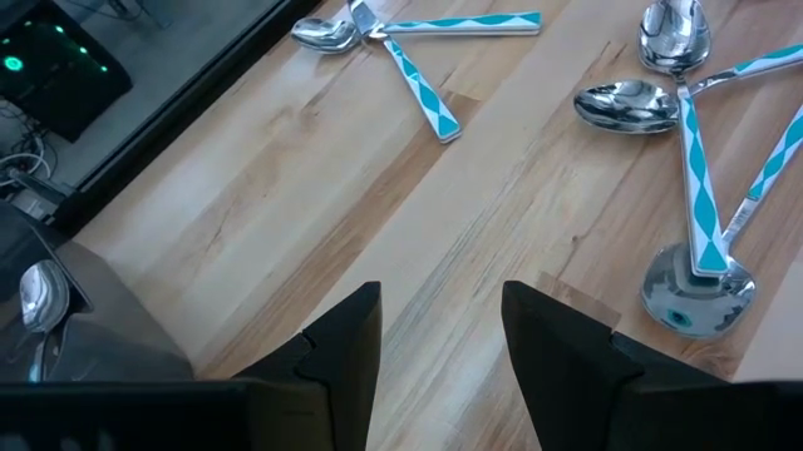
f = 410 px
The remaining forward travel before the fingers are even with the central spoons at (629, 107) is 0.13 metres.
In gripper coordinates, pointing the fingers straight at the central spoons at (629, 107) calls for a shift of 0.11 metres to the right and 0.04 metres up.
